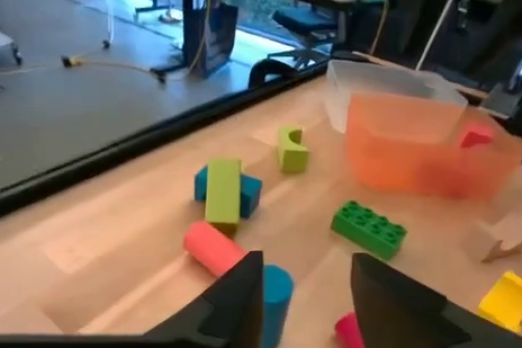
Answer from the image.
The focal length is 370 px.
**Question:** Suppose the small blue block at <251, 184> and the long green block at <366, 228> swapped spots. In the image, which side of the small blue block at <251, 184> would the long green block at <366, 228> then be on: left or right?
[1] left
[2] right
**Answer:** 1

**Question:** Does a tool sliding straight from the long green block at <366, 228> to the small blue block at <251, 184> move toward the image's right edge?
[1] no
[2] yes
**Answer:** 1

**Question:** Would the blue cylinder at <278, 284> take up less of the picture if it were relocated to the long green block at <366, 228>'s position?
[1] no
[2] yes
**Answer:** 2

**Question:** Were both items moved onto the same ray from the camera without changing their distances, which would be the occluded one, the small blue block at <251, 184> or the blue cylinder at <278, 284>?
[1] the small blue block
[2] the blue cylinder
**Answer:** 1

